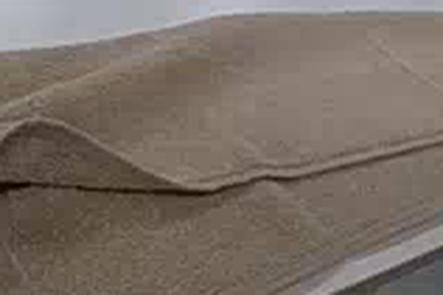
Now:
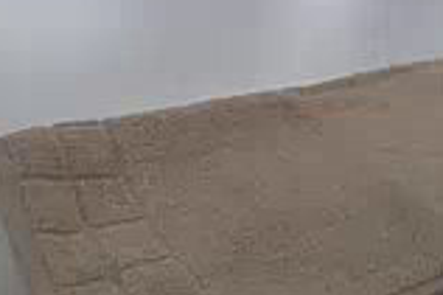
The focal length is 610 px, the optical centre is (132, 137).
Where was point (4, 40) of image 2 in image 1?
out of view
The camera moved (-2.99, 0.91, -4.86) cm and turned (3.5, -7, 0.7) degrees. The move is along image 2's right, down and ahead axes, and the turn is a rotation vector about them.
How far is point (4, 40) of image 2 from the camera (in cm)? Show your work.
In image 1: out of view, so can't triangulate
Depth by eye: about 43.0 cm
